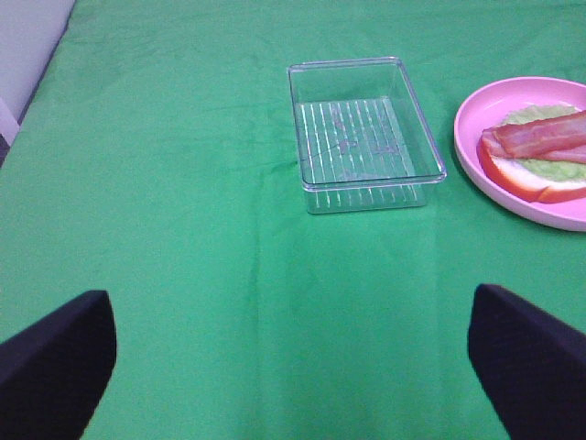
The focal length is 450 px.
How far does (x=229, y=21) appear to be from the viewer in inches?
26.61

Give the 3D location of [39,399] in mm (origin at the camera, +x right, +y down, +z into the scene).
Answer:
(-48, 38, 87)

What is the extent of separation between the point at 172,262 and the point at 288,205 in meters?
0.124

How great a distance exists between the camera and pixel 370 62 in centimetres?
53.0

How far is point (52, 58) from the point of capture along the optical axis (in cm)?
62.1

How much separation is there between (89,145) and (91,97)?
3.46 inches

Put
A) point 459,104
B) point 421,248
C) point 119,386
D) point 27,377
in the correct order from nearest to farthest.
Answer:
point 27,377 → point 119,386 → point 421,248 → point 459,104

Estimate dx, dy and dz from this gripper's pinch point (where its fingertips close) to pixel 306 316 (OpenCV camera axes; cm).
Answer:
(1.3, 6.6, 25.8)

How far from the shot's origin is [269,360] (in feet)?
1.171

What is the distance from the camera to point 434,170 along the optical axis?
0.427 m

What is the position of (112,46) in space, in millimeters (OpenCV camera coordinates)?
(-251, -215, 638)

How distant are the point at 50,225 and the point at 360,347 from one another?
31.4cm

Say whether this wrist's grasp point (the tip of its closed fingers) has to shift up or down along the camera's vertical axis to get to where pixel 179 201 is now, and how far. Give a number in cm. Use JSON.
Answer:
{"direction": "up", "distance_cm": 3.0}

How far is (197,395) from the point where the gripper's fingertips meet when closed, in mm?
259

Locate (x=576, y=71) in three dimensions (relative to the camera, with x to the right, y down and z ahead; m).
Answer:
(0.365, -0.163, 0.584)

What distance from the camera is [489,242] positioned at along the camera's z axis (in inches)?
16.64

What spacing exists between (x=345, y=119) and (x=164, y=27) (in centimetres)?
32.4

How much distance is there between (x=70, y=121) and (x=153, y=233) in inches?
8.16

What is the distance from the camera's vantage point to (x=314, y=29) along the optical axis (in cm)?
65.8

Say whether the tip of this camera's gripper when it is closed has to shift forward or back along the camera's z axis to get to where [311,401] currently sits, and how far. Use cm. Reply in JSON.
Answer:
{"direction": "forward", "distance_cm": 21.7}

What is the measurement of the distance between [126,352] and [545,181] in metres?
0.405

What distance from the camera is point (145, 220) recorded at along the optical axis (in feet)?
1.461

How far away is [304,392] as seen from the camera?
34.1 cm

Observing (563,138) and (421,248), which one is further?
(563,138)

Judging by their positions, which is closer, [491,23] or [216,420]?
[216,420]

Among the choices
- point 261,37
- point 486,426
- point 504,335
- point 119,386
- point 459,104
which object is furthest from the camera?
point 261,37

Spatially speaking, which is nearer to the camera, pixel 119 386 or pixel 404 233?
pixel 119 386
